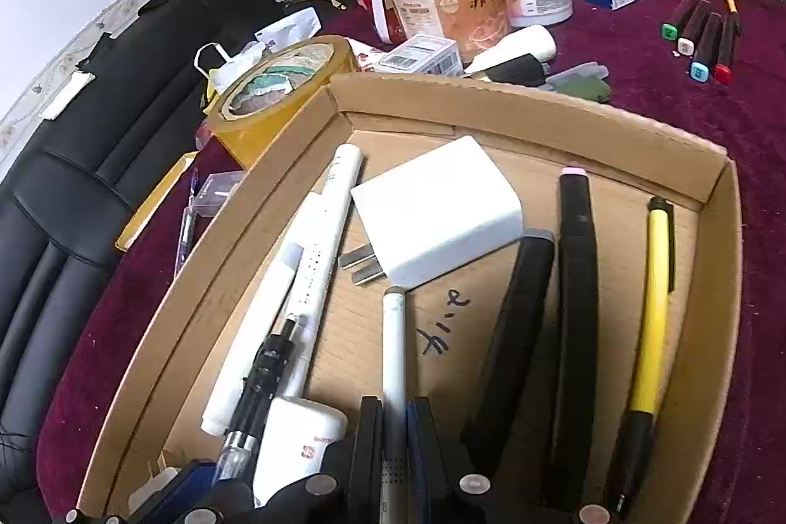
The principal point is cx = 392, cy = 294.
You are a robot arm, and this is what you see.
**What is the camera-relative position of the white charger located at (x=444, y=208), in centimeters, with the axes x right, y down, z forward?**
(2.1, -3.6, 13.8)

